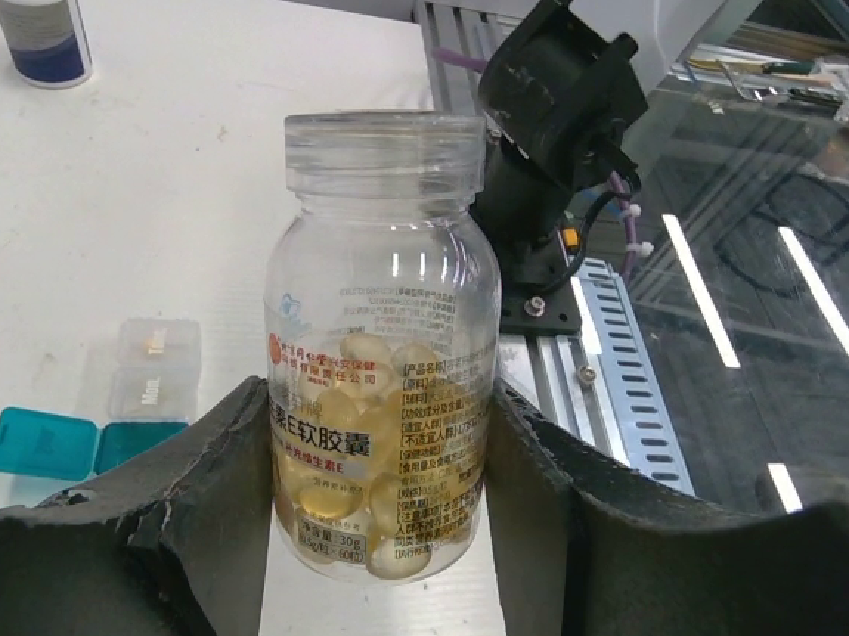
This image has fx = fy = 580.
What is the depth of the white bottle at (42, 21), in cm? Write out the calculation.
Actual size ≈ 4.9 cm
Edges: (3, 31), (78, 13)
Apparent size = √((78 − 3)² + (31 − 13)²) = 77 px
Depth = focal length × actual size ÷ apparent size = 580 × 4.9 ÷ 77 = 36.9 cm
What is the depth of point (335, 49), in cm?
51.4
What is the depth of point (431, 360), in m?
0.11
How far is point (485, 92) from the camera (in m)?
0.33
